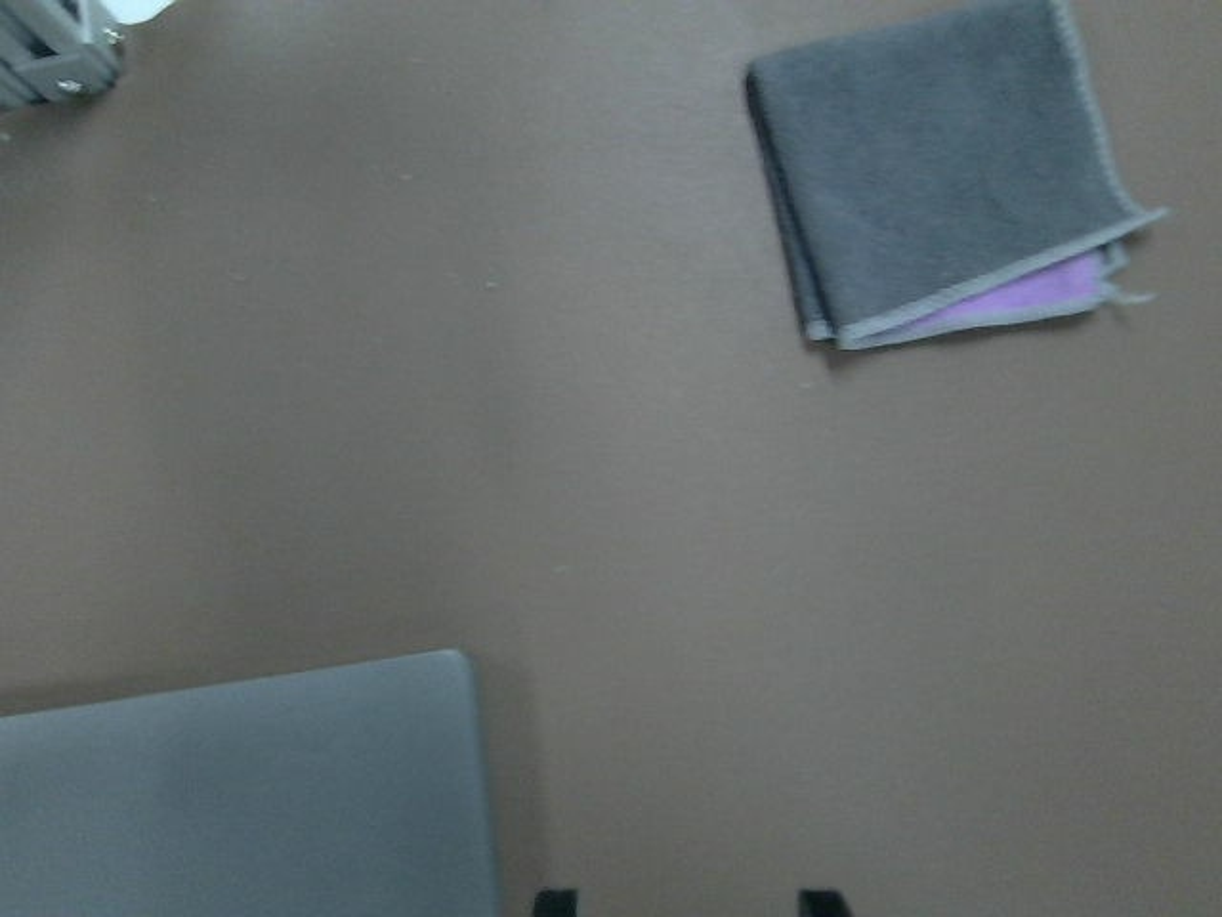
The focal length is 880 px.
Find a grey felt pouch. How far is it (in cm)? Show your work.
Position in the image: (934, 161)
Opposite edges: (775, 219), (1108, 140)
Size in the image = sqrt((1108 - 775)^2 + (219 - 140)^2) = 342 px
Actual size ≈ 13.5 cm
Distance = focal length * actual size / size in the image = 880 * 13.5 / 342 = 34.7 cm
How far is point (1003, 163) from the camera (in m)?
0.343
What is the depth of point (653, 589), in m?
0.329
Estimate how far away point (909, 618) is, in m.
0.325
